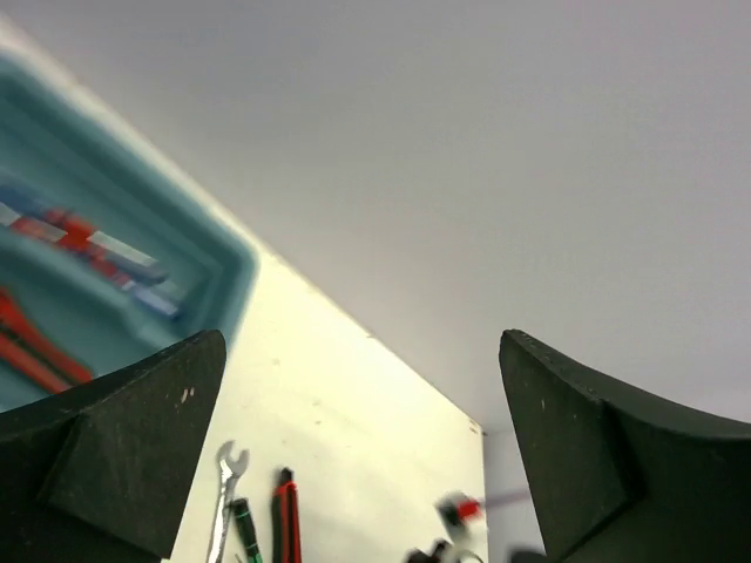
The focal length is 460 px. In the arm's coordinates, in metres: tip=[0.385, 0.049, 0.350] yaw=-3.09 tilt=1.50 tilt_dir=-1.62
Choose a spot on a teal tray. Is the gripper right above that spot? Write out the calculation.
Teal tray: at (55, 149)
Going straight down, the gripper lands: left of the image
Gap right in the image ≈ -0.052 m, after correcting for the viewing angle (in raw pixels, the point is right of the landing spot)
Gap up in the image ≈ 0.262 m
Image right, in the arm's axes = (cos(yaw), sin(yaw)) = (cos(-3.09), sin(-3.09)) = (-0.999, -0.052)
Image up, in the arm's axes = (-sin(yaw), cos(yaw)) = (0.052, -0.999)
Move = gap right × image right + gap up × image up = -0.052 × (-0.999, -0.052) + 0.262 × (0.052, -0.999) = (0.066, -0.259) m
Goal = tip + move = (0.385, 0.049) + (0.066, -0.259) = (0.451, -0.210) m
Length of the move = √(0.066² + (-0.259)²) = 0.267 m
Lined up (within 0.02 m)? 0.267 ≥ 0.02, so no
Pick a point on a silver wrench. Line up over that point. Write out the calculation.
Silver wrench: at (230, 469)
Going straight down, the gripper lands: left of the image
Gap right in the image ≈ 0.229 m
Gap up in the image ≈ 0.034 m
Image right, in the arm's axes = (cos(yaw), sin(yaw)) = (cos(-3.09), sin(-3.09)) = (-0.999, -0.052)
Image up, in the arm's axes = (-sin(yaw), cos(yaw)) = (0.052, -0.999)
Move = gap right × image right + gap up × image up = 0.229 × (-0.999, -0.052) + 0.034 × (0.052, -0.999) = (-0.227, -0.046) m
Goal = tip + move = (0.385, 0.049) + (-0.227, -0.046) = (0.158, 0.003) m
Length of the move = √((-0.227)² + (-0.046)²) = 0.232 m
Already lined up (within 0.02 m)? 0.232 ≥ 0.02, so no
